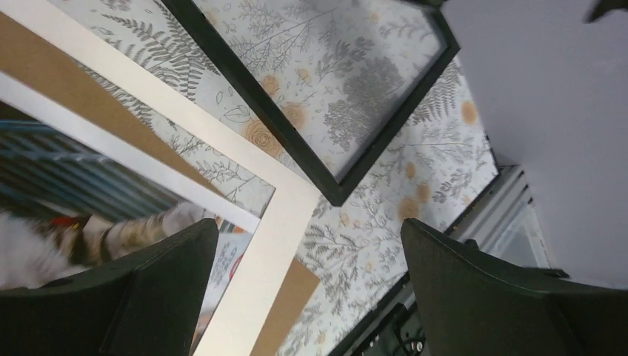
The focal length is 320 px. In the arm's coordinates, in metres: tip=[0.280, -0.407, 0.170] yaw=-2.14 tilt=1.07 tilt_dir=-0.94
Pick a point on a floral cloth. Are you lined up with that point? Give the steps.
Floral cloth: pixel (336, 55)
Where the gripper would land if it went straight down: (212, 214)
Offset right in the picture ≈ 0.138 m
Offset up in the picture ≈ 0.185 m
Picture right, in the arm's axes = (cos(yaw), sin(yaw)) = (cos(-2.14), sin(-2.14)) = (-0.539, -0.842)
Picture up, in the arm's axes = (-sin(yaw), cos(yaw)) = (0.842, -0.539)
Move = offset right × picture right + offset up × picture up = 0.138 × (-0.539, -0.842) + 0.185 × (0.842, -0.539) = (0.081, -0.216) m
Target = tip + move = (0.280, -0.407) + (0.081, -0.216) = (0.361, -0.623) m
Length of the move = √(0.081² + (-0.216)²) = 0.231 m
Lined up (within 0.02 m)? 0.231 ≥ 0.02, so no
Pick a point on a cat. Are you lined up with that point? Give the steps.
Cat: pixel (49, 251)
Where the gripper would land if it went straight down: (212, 214)
Offset right in the picture ≈ -0.114 m
Offset up in the picture ≈ -0.026 m
Picture right, in the arm's axes = (cos(yaw), sin(yaw)) = (cos(-2.14), sin(-2.14)) = (-0.539, -0.842)
Picture up, in the arm's axes = (-sin(yaw), cos(yaw)) = (0.842, -0.539)
Move = offset right × picture right + offset up × picture up = -0.114 × (-0.539, -0.842) + (-0.026) × (0.842, -0.539) = (0.040, 0.110) m
Target = tip + move = (0.280, -0.407) + (0.040, 0.110) = (0.320, -0.297) m
Length of the move = √(0.040² + 0.110²) = 0.117 m
Lined up (within 0.02 m)? 0.117 ≥ 0.02, so no
